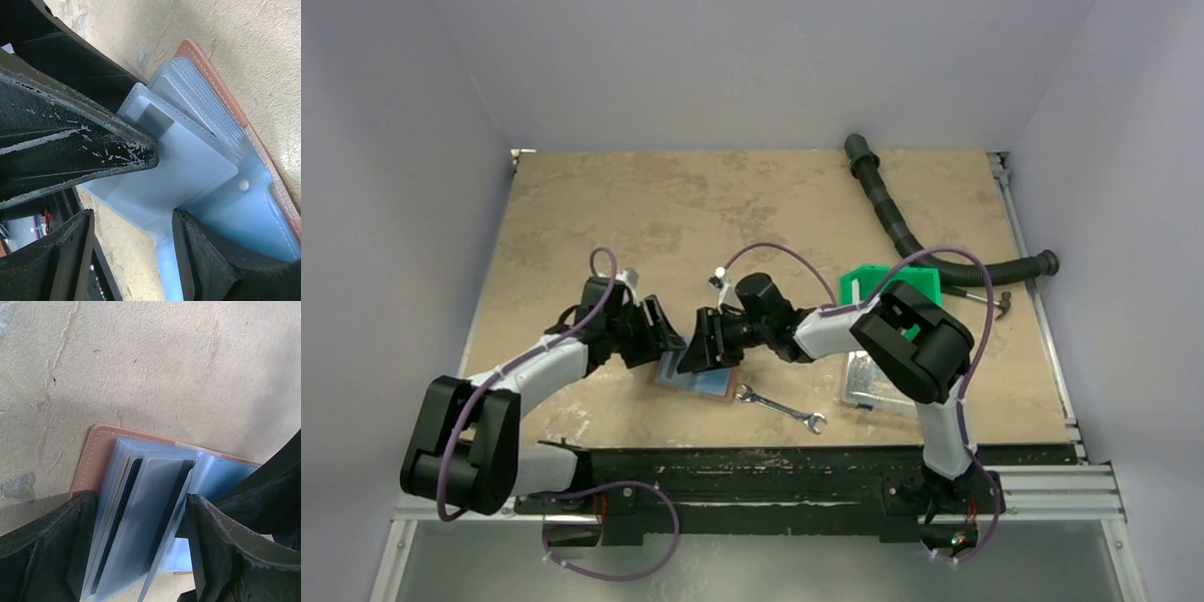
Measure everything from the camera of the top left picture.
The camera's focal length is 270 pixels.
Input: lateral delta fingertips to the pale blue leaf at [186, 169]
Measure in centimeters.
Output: 2.6 centimetres right.
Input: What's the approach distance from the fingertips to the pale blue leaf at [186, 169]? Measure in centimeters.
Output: About 0.6 centimetres.
